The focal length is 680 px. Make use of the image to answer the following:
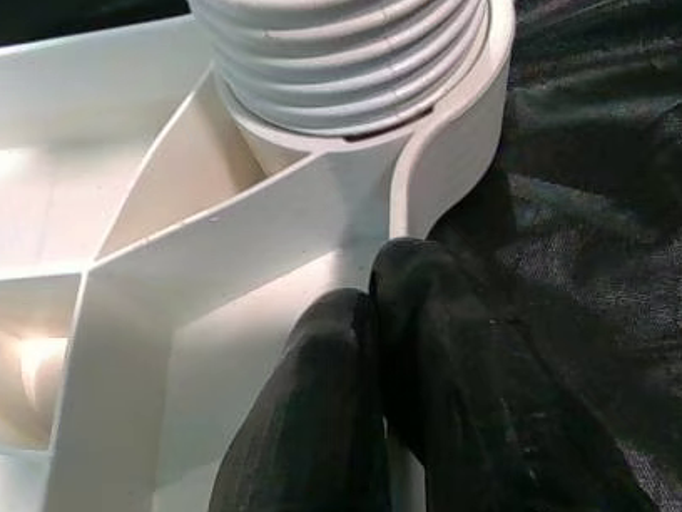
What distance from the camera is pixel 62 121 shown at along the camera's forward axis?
20.9 centimetres

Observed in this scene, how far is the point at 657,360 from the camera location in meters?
0.138

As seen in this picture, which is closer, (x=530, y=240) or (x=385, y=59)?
(x=385, y=59)

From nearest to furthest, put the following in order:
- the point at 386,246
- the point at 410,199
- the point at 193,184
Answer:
the point at 386,246, the point at 410,199, the point at 193,184

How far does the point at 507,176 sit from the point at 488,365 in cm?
10.2

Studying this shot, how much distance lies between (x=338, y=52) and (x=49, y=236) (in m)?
0.126

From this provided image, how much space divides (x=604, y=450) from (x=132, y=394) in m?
0.113

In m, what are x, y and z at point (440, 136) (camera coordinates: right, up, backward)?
(0.019, 0.023, -0.132)

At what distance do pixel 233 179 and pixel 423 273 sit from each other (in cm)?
10.2

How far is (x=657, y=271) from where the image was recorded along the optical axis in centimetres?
14.6

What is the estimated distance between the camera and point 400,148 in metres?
0.132

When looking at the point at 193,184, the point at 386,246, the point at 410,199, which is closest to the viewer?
the point at 386,246

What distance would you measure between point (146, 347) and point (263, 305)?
0.094ft

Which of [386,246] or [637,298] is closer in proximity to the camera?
[386,246]

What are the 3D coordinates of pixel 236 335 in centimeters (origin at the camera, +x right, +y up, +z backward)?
(-2.4, -1.9, -16.0)

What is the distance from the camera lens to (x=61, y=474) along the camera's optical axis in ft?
0.417

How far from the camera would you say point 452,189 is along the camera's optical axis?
0.504 feet

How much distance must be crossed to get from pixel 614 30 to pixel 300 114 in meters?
0.101

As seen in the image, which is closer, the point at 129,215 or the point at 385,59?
the point at 385,59

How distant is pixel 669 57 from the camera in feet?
0.562

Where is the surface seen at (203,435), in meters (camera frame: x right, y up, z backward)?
(-0.031, -0.040, -0.152)

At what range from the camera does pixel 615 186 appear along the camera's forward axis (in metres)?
0.157

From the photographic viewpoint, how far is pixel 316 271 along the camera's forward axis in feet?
0.521
